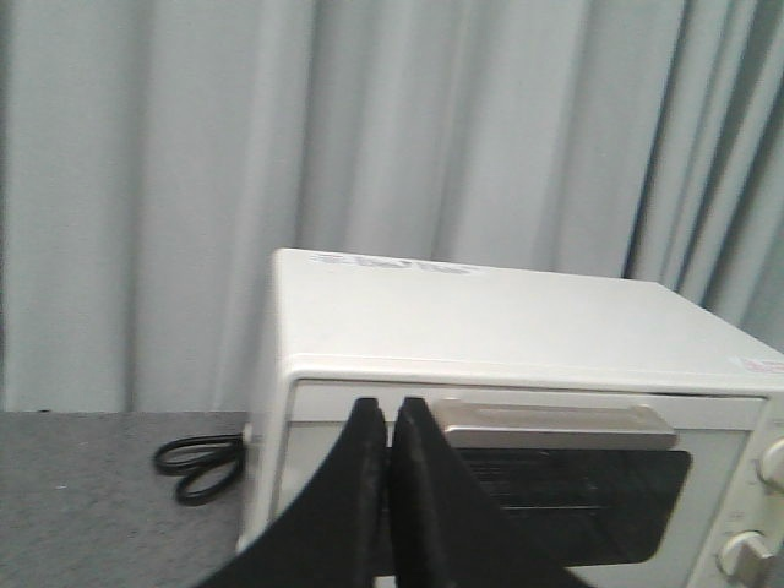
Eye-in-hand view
Which way is the door handle, left or right of the gripper jaws?
A. left
B. right
Answer: B.
The door handle — how far ahead of the fingertips along the approach axis?
A. 67.7 cm
B. 133.7 cm
C. 17.4 cm
D. 34.3 cm
Answer: C.
